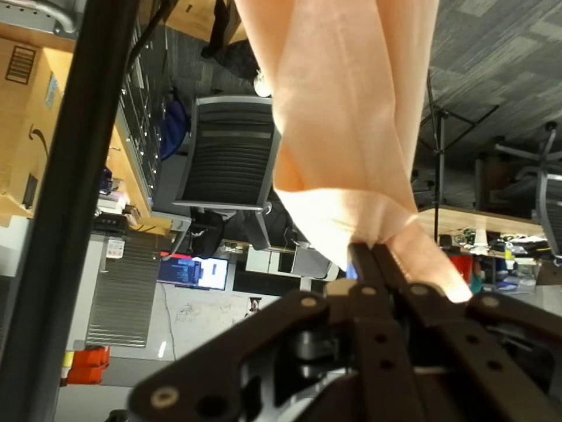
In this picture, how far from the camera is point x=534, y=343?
0.11 meters
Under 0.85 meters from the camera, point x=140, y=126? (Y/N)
N
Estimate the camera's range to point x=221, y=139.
2.11 meters
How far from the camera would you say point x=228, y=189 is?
1.96 meters
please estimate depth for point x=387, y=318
0.11 meters
